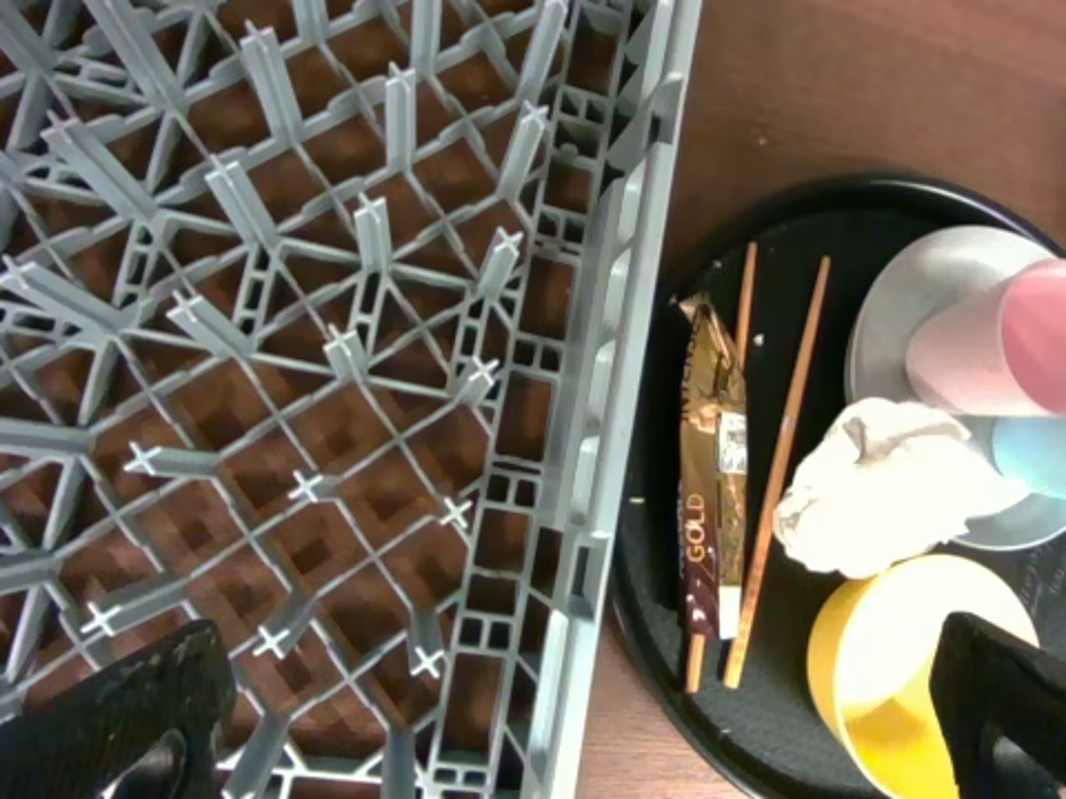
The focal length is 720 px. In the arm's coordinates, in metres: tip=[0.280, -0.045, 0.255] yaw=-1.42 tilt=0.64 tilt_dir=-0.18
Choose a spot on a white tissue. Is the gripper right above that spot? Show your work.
White tissue: at (889, 489)
Spot straight below the gripper: (456, 545)
Gap right in the picture ≈ 0.204 m
Gap up in the picture ≈ 0.028 m
Picture right, in the arm's axes = (cos(yaw), sin(yaw)) = (cos(-1.42), sin(-1.42)) = (0.150, -0.989)
Picture up, in the arm's axes = (-sin(yaw), cos(yaw)) = (0.989, 0.150)
Move = gap right * picture right + gap up * picture up = 0.204 * (0.150, -0.989) + 0.028 * (0.989, 0.150) = (0.058, -0.198) m
New position = tip + move = (0.280, -0.045) + (0.058, -0.198) = (0.338, -0.243) m
Length of the move = sqrt(0.058^2 + (-0.198)^2) = 0.206 m
Lined up (within 0.02 m)? 0.206 >= 0.02, so no
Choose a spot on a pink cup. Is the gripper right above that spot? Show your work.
Pink cup: at (1018, 354)
Spot straight below the gripper: (456, 545)
Gap right in the picture ≈ 0.249 m
Gap up in the picture ≈ 0.091 m
Picture right, in the arm's axes = (cos(yaw), sin(yaw)) = (cos(-1.42), sin(-1.42)) = (0.150, -0.989)
Picture up, in the arm's axes = (-sin(yaw), cos(yaw)) = (0.989, 0.150)
Move = gap right * picture right + gap up * picture up = 0.249 * (0.150, -0.989) + 0.091 * (0.989, 0.150) = (0.127, -0.233) m
New position = tip + move = (0.280, -0.045) + (0.127, -0.233) = (0.407, -0.278) m
Length of the move = sqrt(0.127^2 + (-0.233)^2) = 0.265 m
Lined up (within 0.02 m)? 0.265 >= 0.02, so no
